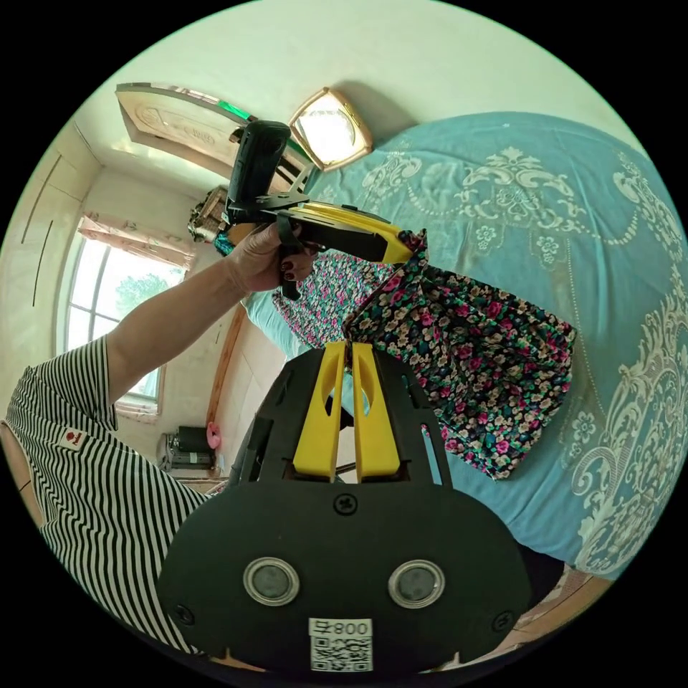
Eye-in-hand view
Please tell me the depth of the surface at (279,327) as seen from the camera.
681 millimeters or so.

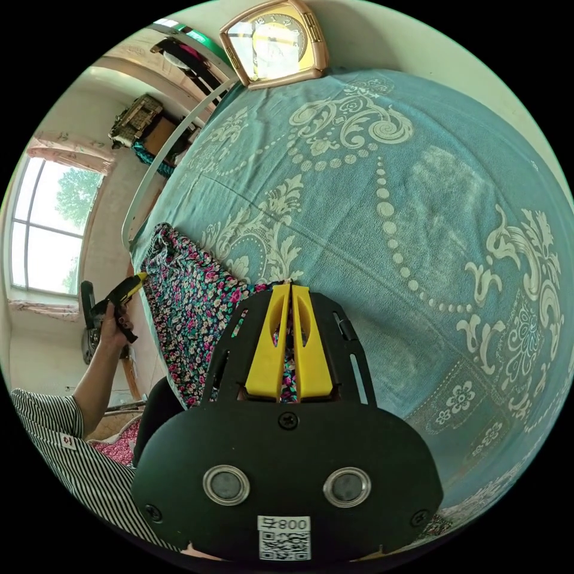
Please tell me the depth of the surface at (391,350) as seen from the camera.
142 millimeters or so.

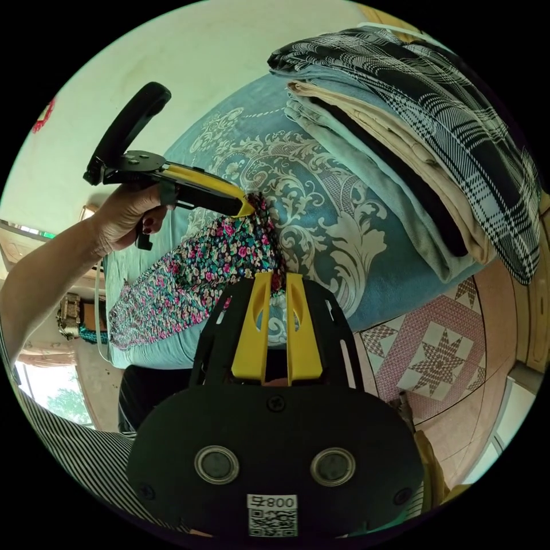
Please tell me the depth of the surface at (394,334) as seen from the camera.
589 millimeters or so.

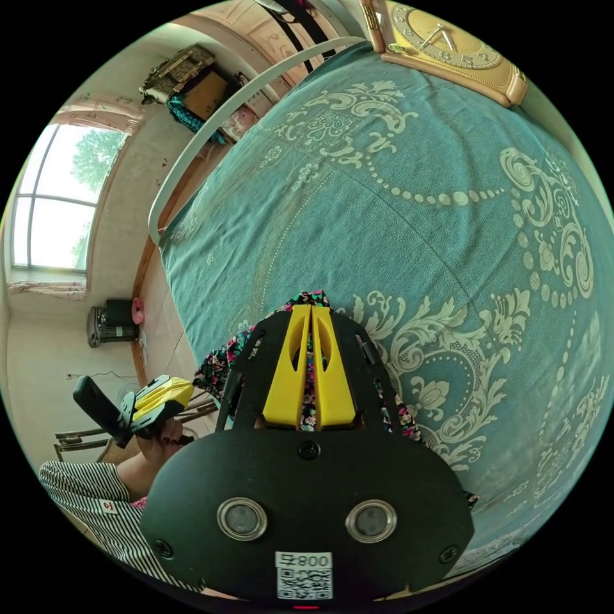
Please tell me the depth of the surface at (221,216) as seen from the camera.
310 millimeters or so.

